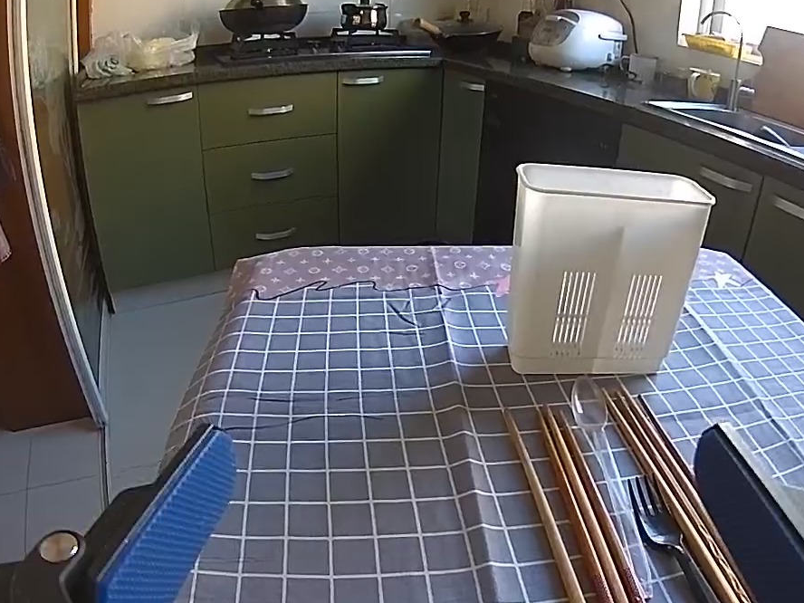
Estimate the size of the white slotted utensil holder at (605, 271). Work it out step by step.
Real size ≈ 16.7 cm
Edges: (603, 375), (616, 169)
Apparent size = √((616 − 603)² + (375 − 169)²) = 206 px
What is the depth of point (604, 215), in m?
0.375
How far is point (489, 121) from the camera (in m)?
1.732
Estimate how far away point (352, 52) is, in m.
1.798
